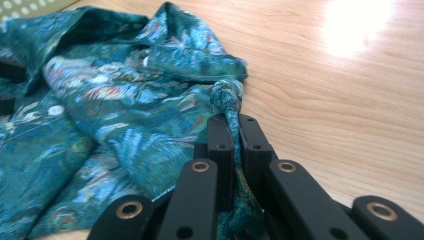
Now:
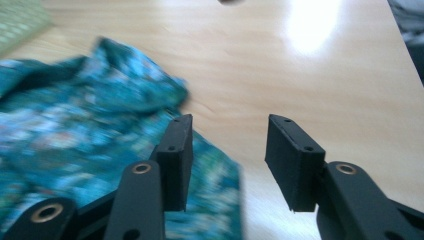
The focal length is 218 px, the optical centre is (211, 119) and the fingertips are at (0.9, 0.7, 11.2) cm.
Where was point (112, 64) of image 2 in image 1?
[171, 32]
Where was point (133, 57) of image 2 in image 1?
[195, 27]
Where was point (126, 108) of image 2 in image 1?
[178, 76]
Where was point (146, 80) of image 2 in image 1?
[206, 53]
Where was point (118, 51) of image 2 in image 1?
[180, 18]
